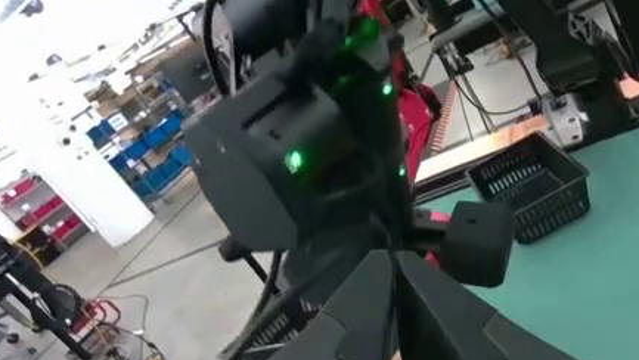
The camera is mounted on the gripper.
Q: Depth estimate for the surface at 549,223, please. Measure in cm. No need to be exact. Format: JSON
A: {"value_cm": 50}
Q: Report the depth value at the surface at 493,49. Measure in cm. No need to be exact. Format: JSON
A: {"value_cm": 101}
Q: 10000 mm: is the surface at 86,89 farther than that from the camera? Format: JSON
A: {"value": false}
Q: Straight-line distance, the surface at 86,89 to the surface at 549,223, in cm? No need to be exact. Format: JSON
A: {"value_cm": 500}
